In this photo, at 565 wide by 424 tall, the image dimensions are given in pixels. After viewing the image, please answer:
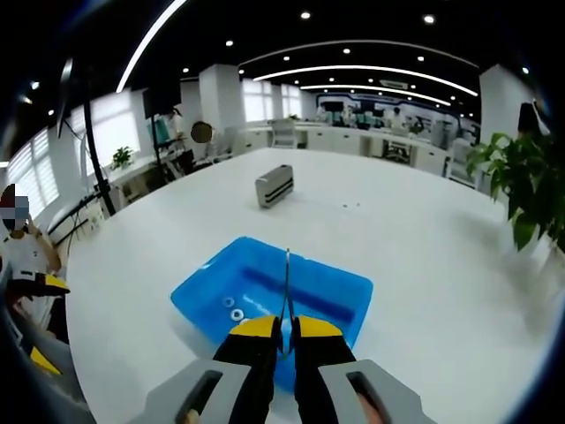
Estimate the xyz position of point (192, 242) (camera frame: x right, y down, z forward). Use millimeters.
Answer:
(-171, 30, 317)

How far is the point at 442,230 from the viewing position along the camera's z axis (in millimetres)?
298

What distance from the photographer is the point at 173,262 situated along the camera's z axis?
27.2 centimetres

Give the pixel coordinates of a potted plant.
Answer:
(521,186)

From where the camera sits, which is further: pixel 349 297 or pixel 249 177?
pixel 249 177

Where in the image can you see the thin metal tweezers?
(286,279)

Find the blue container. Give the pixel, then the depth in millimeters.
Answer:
[327,281], 186 millimeters

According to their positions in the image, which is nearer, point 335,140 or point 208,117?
point 335,140

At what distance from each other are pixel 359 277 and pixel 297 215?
8.77 inches

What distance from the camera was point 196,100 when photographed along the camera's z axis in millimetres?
3585

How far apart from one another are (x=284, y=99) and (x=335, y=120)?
194.4 centimetres

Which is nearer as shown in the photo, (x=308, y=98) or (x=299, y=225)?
(x=299, y=225)

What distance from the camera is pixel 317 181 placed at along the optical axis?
1.749 ft

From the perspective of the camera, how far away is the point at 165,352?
0.143m

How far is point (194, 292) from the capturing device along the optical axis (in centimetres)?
18.0

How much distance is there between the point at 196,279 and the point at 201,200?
34.6cm

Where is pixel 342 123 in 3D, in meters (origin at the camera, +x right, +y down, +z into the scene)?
(1.651, -2.976, 4.628)

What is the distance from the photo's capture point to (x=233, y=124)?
148.62 inches

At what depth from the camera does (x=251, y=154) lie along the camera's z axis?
37.74 inches

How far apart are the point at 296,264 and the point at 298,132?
3003 millimetres
